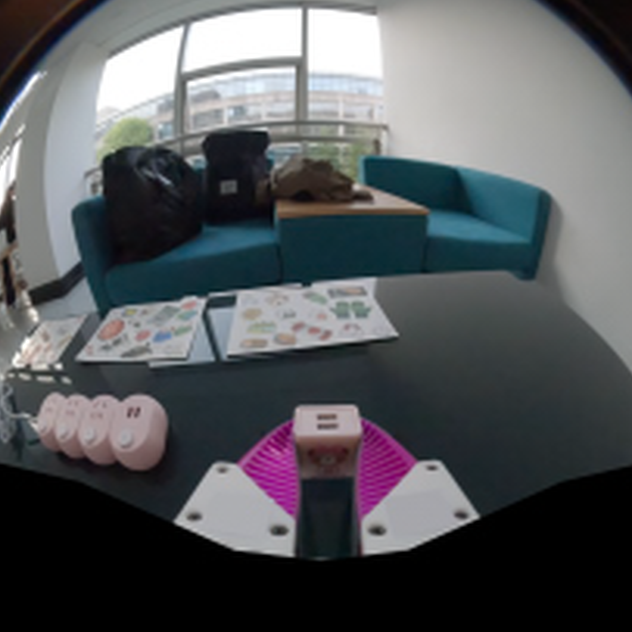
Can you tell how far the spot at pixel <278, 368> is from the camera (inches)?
11.4 inches or so.
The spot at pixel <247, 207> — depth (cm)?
Close to 100.8 centimeters.
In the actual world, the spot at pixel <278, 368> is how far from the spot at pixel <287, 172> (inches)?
I get 26.8 inches.
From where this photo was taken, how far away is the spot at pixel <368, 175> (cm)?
That's 124.2 centimeters.
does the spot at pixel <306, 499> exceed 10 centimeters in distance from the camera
yes
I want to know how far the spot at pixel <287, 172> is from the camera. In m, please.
Approximately 0.753 meters.
